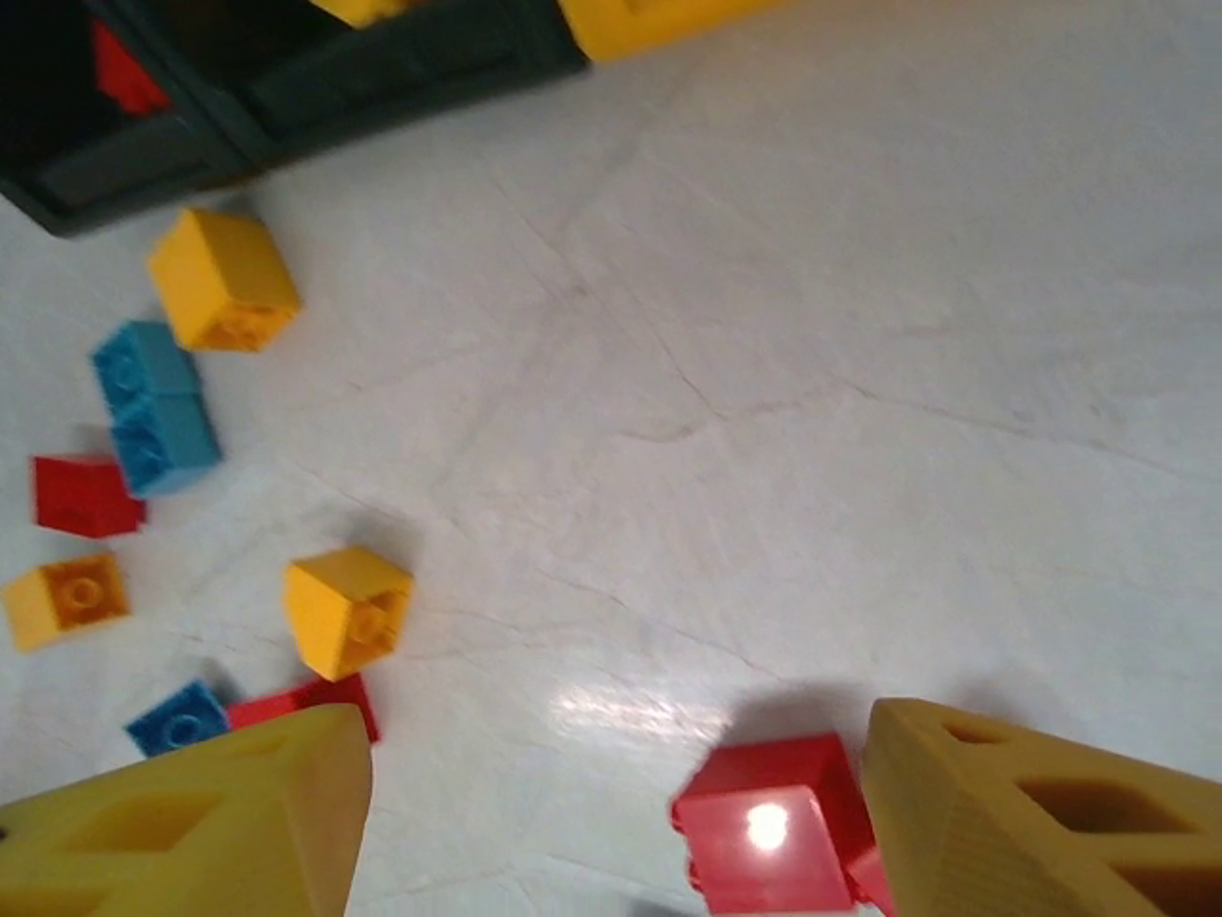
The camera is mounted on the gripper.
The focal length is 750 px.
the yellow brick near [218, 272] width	4.3 centimetres
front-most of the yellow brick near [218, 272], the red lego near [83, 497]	the yellow brick
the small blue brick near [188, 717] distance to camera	30.6 centimetres
